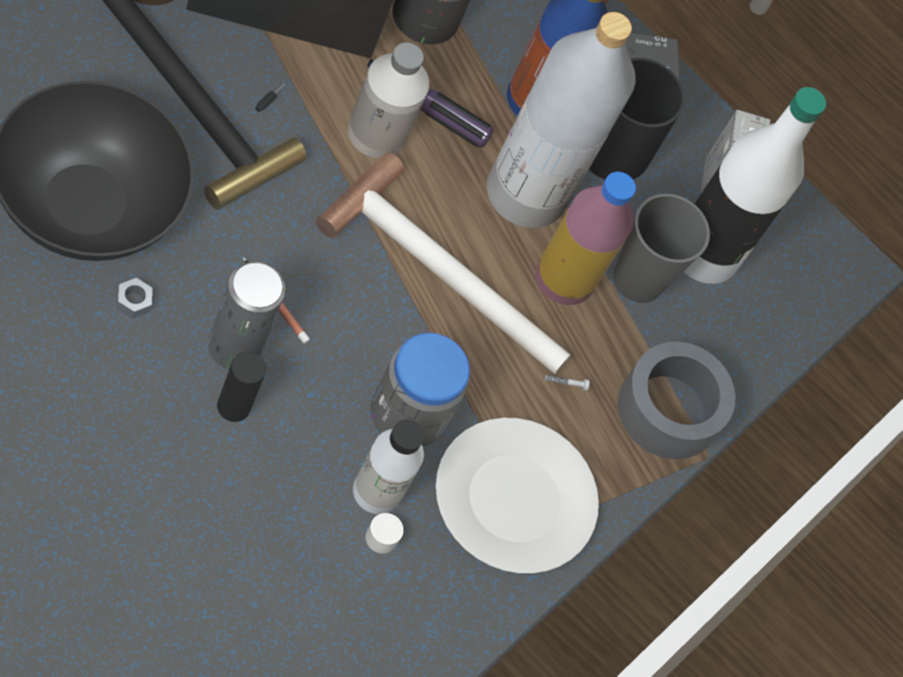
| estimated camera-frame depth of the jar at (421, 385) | 227 cm |
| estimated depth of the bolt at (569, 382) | 243 cm |
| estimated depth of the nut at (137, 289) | 236 cm |
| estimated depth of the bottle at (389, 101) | 241 cm |
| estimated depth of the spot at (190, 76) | 247 cm |
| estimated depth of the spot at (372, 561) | 230 cm |
